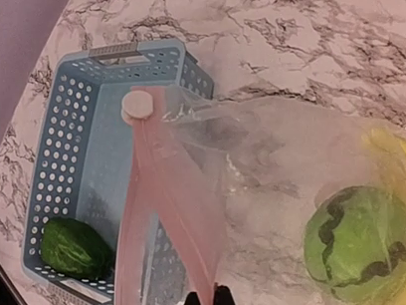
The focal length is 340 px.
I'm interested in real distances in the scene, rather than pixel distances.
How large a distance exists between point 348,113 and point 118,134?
11.53 inches

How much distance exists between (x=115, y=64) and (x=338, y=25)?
271 millimetres

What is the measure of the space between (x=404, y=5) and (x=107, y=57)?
13.75 inches

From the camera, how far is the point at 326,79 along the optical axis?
0.339 m

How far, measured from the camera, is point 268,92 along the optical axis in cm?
36.9

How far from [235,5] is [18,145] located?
1.515ft

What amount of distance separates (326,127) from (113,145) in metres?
0.277

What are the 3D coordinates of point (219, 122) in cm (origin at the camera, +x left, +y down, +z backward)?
(-1.8, -3.4, -38.5)

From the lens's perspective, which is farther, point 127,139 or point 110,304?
point 127,139

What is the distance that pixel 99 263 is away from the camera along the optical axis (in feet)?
1.273

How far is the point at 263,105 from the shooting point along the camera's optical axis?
368 millimetres

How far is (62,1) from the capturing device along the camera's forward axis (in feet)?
2.141

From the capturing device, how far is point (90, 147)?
0.477 meters

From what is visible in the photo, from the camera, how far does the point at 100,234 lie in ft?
1.448

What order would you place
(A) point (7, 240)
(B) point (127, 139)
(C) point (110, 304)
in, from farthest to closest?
(A) point (7, 240) → (B) point (127, 139) → (C) point (110, 304)

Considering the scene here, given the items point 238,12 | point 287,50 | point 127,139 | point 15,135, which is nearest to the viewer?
point 287,50

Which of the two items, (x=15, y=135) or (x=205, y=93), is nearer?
(x=205, y=93)

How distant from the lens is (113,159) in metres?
0.452

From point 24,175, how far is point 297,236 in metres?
0.471

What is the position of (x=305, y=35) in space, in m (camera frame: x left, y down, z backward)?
(-0.115, -0.130, -0.359)

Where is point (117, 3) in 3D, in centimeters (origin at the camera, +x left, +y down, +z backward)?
(14.3, -24.6, -52.1)

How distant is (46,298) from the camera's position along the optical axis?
1.570 ft

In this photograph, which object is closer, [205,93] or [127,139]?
[205,93]
